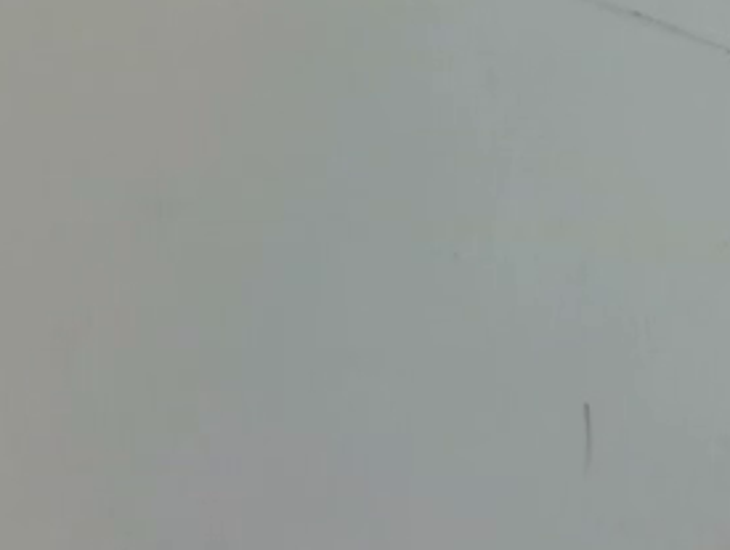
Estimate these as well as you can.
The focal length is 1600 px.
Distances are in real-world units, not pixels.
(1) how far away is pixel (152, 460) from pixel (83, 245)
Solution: ~80 mm
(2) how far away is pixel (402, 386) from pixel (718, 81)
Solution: ~172 mm
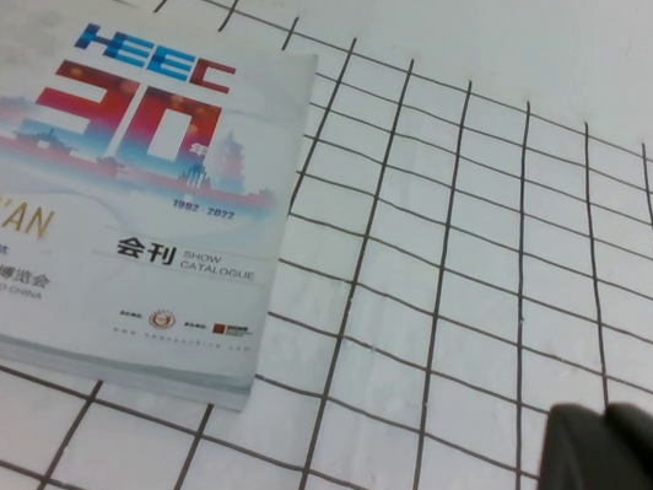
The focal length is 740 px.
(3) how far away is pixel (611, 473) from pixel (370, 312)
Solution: ~301 mm
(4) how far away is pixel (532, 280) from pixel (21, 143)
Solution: ~299 mm
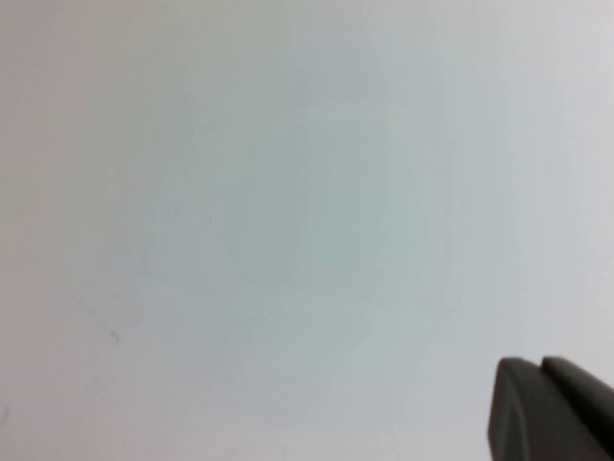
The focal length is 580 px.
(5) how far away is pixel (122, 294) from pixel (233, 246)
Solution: ~71 mm
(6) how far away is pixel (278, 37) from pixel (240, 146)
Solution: ~63 mm
